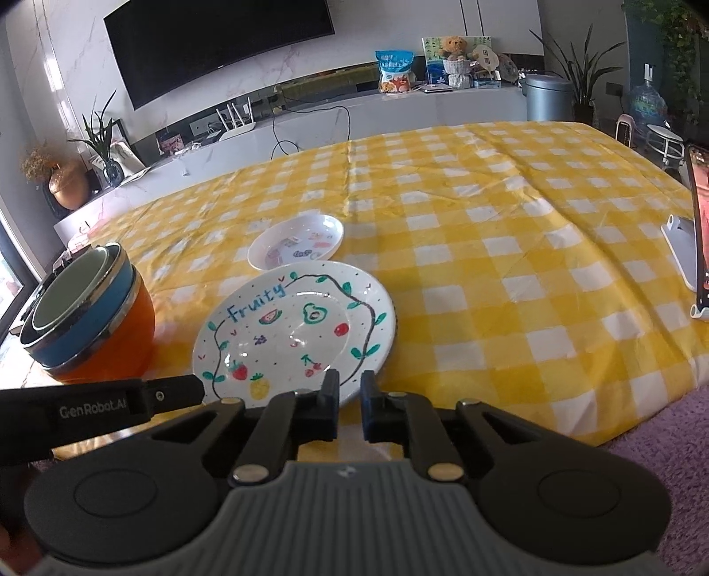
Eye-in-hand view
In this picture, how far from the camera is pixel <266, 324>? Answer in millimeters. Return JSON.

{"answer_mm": 248}

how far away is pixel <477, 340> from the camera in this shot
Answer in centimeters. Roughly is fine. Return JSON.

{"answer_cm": 21}

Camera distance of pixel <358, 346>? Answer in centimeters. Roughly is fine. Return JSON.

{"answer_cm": 21}

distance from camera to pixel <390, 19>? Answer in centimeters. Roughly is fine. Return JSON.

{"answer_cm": 128}

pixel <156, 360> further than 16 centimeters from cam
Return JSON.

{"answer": true}

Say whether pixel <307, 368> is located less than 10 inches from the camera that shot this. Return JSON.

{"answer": true}

